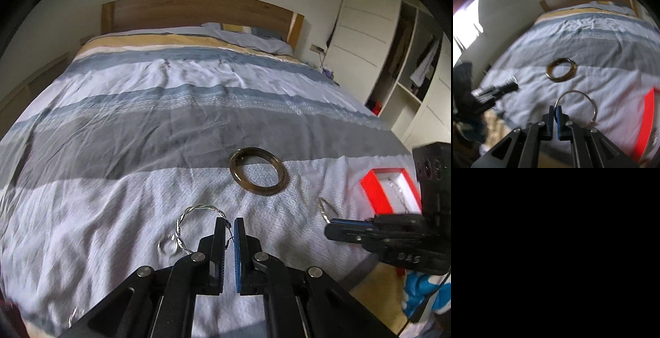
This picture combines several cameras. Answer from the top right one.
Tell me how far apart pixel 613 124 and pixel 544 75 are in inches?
7.74

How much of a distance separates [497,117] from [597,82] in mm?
307

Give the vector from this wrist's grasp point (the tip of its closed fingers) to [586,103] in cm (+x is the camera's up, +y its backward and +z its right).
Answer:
(0.8, -0.1, 5.3)

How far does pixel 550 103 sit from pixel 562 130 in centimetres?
8.8

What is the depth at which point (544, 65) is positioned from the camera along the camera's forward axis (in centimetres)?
23.6

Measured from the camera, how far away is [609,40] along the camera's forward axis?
188 millimetres

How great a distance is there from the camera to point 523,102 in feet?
0.629

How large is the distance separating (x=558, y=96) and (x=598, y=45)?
0.650ft

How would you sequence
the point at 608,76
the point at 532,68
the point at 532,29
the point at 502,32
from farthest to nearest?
the point at 502,32 > the point at 532,29 > the point at 532,68 > the point at 608,76

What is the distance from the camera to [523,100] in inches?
7.59

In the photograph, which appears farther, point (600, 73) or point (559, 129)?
point (600, 73)

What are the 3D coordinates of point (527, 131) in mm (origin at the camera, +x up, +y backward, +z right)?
(-45, -69, -28)

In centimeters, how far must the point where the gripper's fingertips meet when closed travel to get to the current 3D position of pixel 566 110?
2.2

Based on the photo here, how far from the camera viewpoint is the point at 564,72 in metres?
0.187

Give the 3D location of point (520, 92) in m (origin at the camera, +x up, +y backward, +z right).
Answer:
(-0.017, -0.215, -0.103)

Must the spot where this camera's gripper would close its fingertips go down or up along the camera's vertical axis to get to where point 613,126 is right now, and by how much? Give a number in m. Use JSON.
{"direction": "down", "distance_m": 0.027}

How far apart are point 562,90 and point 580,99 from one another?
4.2 centimetres

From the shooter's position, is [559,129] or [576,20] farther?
[576,20]

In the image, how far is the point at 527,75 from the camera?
0.242 meters

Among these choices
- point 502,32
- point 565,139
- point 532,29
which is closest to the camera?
point 565,139

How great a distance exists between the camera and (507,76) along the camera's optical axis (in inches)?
12.31

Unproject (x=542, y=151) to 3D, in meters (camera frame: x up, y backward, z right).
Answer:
(-0.118, -0.109, -0.024)

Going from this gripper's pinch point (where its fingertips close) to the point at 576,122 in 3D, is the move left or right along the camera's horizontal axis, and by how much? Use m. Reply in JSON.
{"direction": "right", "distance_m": 0.034}

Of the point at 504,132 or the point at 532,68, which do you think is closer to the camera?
the point at 504,132

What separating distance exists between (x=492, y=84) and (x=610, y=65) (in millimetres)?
540

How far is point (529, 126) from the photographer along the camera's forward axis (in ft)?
0.483

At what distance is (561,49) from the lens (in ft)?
0.808
